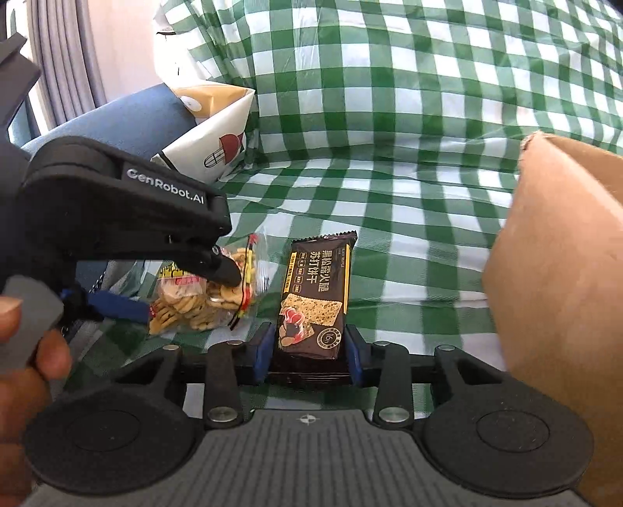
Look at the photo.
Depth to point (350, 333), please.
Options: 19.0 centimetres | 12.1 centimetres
12.1 centimetres
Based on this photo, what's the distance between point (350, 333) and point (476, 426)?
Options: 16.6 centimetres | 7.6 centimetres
7.6 centimetres
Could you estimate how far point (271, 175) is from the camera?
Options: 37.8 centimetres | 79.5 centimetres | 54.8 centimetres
37.8 centimetres
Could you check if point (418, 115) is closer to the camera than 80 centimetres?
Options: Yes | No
Yes
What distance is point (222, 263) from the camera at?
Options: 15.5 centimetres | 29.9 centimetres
15.5 centimetres
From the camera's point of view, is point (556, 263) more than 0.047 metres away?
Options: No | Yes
Yes
